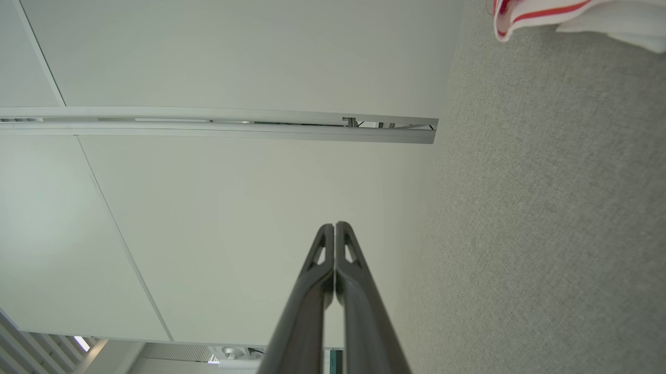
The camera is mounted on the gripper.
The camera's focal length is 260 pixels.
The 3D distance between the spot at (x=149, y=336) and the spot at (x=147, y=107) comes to 934 millimetres.
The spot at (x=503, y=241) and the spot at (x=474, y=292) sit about 61 millimetres from each other.
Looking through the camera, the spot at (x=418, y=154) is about 700 millimetres away.
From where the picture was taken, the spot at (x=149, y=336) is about 1049 millimetres away.
